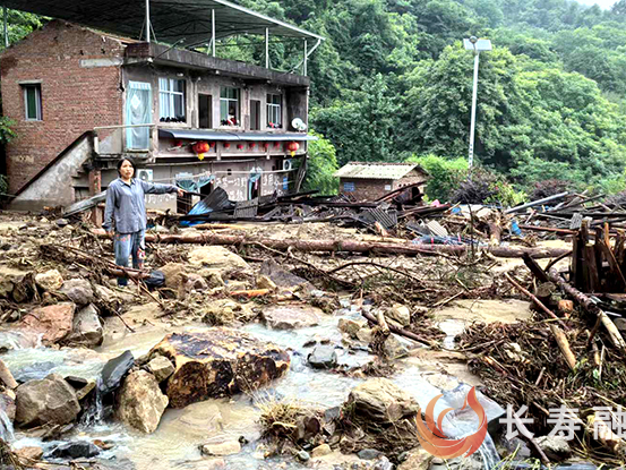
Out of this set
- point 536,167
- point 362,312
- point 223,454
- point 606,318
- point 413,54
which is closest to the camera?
point 223,454

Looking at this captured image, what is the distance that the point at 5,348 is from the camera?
6.33 metres

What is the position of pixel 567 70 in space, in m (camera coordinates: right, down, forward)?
(25.20, -16.25, 56.39)

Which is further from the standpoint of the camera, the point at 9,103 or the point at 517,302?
the point at 9,103

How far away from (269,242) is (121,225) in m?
4.32

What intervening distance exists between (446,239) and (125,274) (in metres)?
9.24

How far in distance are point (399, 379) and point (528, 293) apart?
2.90m

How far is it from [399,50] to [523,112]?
11708mm

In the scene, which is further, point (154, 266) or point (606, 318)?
point (154, 266)

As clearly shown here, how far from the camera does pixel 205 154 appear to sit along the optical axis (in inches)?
846

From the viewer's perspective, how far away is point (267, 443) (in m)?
4.80

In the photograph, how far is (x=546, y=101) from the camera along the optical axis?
156ft

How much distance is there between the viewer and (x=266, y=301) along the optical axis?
8907 millimetres

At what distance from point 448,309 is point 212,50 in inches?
609

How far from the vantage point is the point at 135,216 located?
28.6 ft

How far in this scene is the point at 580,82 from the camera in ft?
160

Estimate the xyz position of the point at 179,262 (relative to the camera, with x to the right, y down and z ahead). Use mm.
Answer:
(-2613, 530, 11079)

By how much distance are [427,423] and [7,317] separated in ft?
17.5

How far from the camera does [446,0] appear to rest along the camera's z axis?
57298 mm

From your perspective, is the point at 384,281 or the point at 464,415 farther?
the point at 384,281

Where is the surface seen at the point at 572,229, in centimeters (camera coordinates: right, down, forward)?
(776, -17, 1716)

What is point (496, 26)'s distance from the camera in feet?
229

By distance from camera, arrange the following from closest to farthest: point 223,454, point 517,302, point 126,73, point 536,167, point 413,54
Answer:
point 223,454
point 517,302
point 126,73
point 536,167
point 413,54
